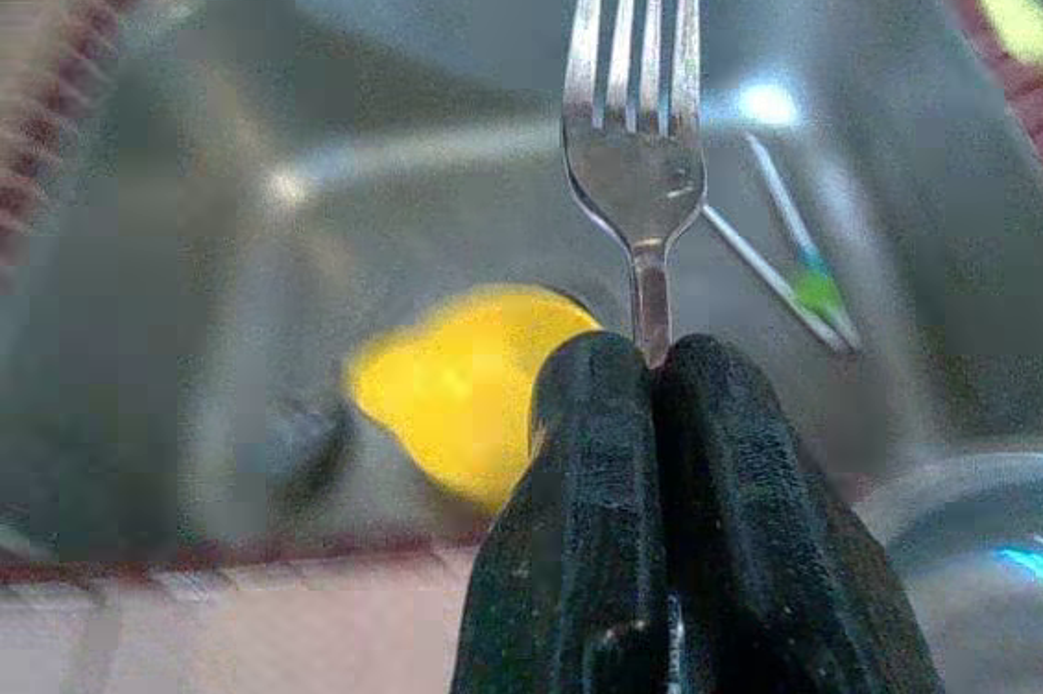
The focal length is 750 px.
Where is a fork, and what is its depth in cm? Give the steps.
Pixel: (634, 154)
Endpoints: (562, 129), (698, 124)
Size in pixels = √((698 - 562)² + (129 - 124)²) = 136 px
True size ≈ 2.5 cm
Distance from the camera = focal length · true size / size in pixels = 750 · 2.5 / 136 = 13.8 cm
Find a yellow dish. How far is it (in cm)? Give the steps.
Pixel: (445, 381)
Endpoints: (414, 460), (504, 286)
Size in pixels = √((504 - 414)² + (460 - 286)²) = 196 px
True size ≈ 9.9 cm
Distance from the camera = focal length · true size / size in pixels = 750 · 9.9 / 196 = 37.9 cm
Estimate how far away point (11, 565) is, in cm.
22.1
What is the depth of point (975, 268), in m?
0.330
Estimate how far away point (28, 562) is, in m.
0.223
